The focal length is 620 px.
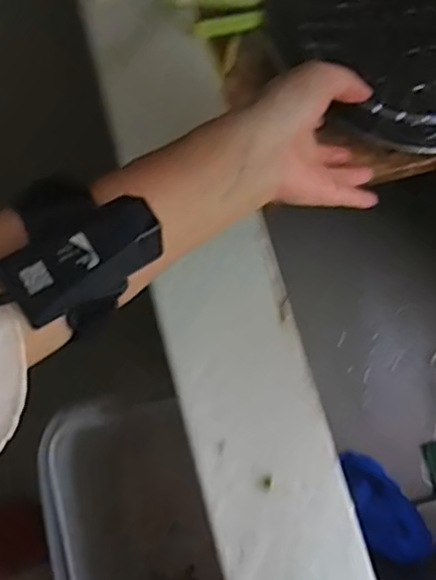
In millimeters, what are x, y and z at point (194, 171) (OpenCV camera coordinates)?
(-12, -63, 331)

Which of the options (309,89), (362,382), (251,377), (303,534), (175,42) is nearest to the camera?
(309,89)

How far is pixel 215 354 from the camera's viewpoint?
0.446 m

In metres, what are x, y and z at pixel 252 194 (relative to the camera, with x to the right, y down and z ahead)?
(0.019, -0.053, 0.348)

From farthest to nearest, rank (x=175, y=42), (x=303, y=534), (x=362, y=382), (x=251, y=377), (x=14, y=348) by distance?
1. (x=362, y=382)
2. (x=175, y=42)
3. (x=251, y=377)
4. (x=303, y=534)
5. (x=14, y=348)

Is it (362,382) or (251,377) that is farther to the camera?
(362,382)

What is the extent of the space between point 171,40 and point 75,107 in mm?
354

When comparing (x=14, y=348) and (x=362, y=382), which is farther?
(x=362, y=382)

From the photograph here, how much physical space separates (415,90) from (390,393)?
0.998 feet

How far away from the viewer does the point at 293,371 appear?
441 mm

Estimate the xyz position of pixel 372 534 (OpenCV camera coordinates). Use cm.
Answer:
(13.9, 22.1, 54.3)

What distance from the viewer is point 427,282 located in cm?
69.3

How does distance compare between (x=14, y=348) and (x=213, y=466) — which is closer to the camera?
(x=14, y=348)

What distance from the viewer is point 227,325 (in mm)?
449

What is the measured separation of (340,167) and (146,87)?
17.8 centimetres

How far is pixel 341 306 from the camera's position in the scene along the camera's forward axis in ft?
2.199

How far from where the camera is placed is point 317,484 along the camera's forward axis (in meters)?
0.410

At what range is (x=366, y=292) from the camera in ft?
2.239

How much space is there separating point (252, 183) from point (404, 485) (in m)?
0.412

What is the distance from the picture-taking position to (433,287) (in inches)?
27.27

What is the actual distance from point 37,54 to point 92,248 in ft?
2.014

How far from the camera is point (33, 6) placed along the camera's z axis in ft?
2.429
